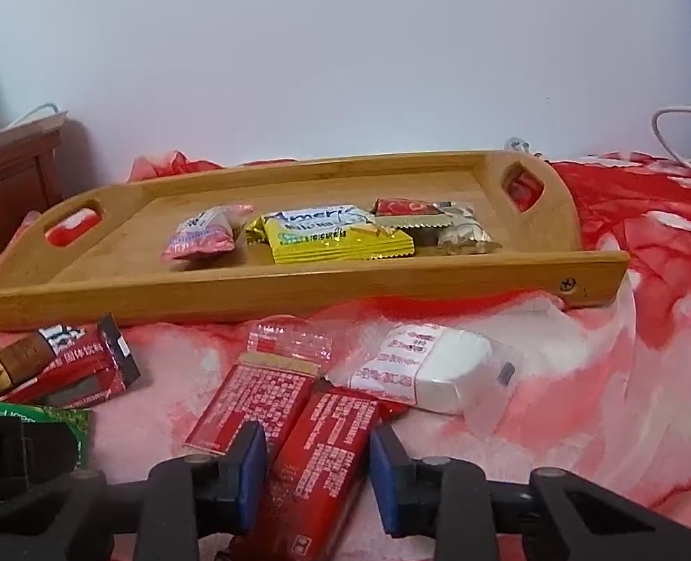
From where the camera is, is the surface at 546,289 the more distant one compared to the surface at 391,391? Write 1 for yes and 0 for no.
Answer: 1
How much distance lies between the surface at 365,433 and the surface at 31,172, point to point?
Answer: Around 0.649m.
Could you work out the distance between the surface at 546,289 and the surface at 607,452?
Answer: Around 0.093m.
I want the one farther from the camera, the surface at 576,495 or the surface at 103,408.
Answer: The surface at 103,408.
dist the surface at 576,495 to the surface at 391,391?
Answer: Around 0.105m.
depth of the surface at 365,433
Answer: Around 0.144m.
